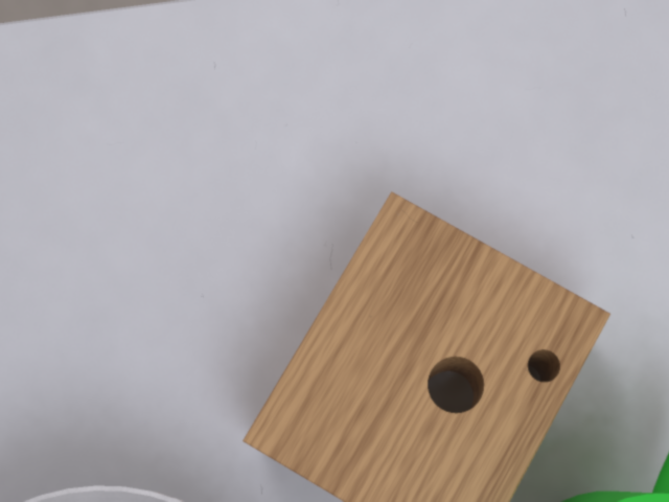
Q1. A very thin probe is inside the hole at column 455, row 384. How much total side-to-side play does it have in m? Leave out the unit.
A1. 0.020

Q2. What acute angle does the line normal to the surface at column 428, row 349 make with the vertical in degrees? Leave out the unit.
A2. 0

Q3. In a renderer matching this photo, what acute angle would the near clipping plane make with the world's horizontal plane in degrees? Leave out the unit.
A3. 13

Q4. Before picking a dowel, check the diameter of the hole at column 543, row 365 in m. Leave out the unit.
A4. 0.011

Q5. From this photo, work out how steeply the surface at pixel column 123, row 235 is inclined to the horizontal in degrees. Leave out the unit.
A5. 0

